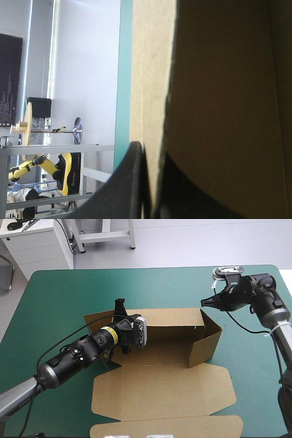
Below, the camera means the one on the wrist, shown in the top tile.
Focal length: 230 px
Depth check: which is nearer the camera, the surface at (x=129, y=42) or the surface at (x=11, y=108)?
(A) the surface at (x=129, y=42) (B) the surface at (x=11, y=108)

A

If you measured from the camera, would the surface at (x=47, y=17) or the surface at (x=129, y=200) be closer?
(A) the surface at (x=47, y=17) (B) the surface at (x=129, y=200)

B

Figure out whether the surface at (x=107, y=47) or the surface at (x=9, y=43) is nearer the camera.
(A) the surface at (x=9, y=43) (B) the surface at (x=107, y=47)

B

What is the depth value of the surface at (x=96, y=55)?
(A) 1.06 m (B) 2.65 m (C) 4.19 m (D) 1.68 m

B

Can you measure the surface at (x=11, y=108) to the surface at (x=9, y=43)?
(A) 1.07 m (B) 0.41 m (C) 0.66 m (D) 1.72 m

A

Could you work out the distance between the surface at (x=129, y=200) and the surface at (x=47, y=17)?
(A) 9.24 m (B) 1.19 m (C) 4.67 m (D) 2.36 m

C

